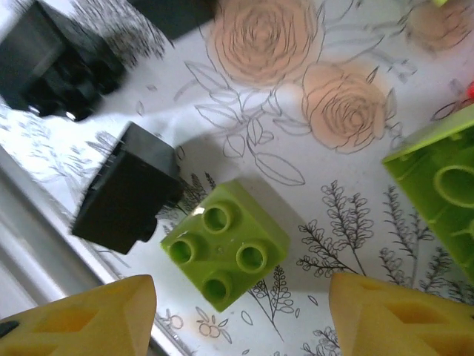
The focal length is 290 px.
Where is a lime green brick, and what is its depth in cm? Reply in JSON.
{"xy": [227, 244], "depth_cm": 9.1}
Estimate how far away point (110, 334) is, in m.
0.06
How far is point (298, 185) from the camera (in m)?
0.11
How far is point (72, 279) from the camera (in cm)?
13.0
